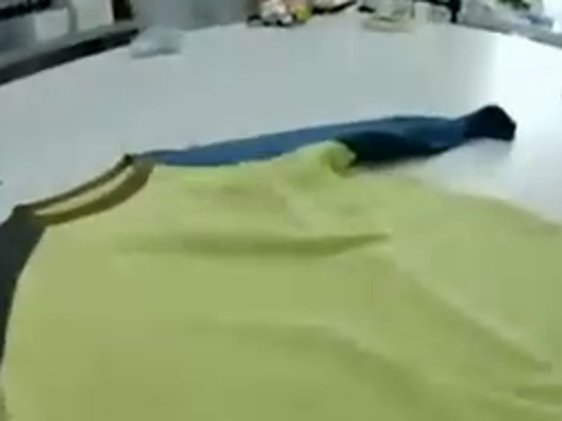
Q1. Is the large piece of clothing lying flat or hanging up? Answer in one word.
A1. Flat

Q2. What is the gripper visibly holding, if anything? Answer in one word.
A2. Nothing

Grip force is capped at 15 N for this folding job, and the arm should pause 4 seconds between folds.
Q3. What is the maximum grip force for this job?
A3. The grip force is capped at 15 N.

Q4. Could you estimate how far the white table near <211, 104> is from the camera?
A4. 23.8 inches

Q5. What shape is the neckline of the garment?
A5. Rounded and curved

